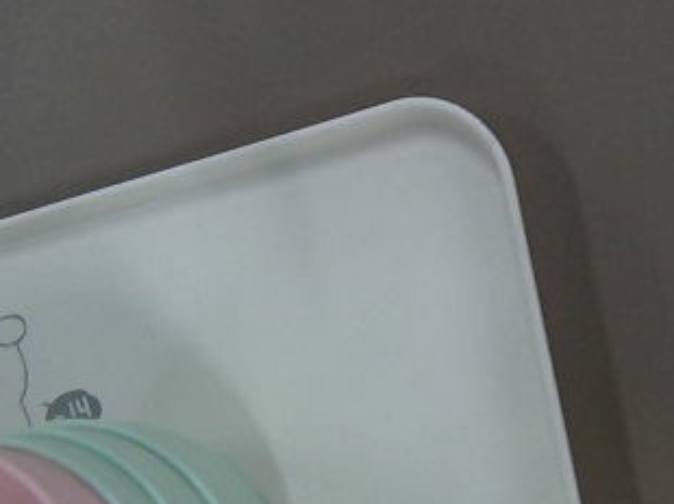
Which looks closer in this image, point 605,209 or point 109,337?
point 605,209

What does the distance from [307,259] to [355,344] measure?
3.6 centimetres

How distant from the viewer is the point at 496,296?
339mm

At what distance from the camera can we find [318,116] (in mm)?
371

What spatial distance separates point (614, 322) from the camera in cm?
32.3

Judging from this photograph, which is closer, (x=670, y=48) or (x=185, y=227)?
(x=670, y=48)

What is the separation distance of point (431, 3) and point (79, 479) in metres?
0.192

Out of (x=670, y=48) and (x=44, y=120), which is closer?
(x=670, y=48)

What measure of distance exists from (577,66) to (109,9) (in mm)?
189

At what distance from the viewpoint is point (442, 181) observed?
0.347 m

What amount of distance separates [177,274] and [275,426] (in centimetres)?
7.1

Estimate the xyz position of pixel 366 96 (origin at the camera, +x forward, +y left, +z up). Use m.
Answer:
(0.362, -0.011, 0.055)

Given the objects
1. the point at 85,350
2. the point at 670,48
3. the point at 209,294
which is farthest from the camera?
the point at 85,350

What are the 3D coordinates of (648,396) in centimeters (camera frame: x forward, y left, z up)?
(31.8, -10.2, -4.7)

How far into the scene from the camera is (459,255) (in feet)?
1.133

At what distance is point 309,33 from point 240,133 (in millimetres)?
46

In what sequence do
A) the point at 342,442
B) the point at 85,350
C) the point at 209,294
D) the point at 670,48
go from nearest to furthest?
the point at 670,48 → the point at 342,442 → the point at 209,294 → the point at 85,350

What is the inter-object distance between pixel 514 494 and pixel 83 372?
187 mm

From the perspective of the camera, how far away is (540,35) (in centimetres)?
33.2

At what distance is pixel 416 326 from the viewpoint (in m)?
0.354

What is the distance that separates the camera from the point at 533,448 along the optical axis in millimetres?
334

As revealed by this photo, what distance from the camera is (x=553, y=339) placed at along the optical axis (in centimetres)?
33.2

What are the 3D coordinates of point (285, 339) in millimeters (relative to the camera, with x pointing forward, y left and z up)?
(379, 19, -33)
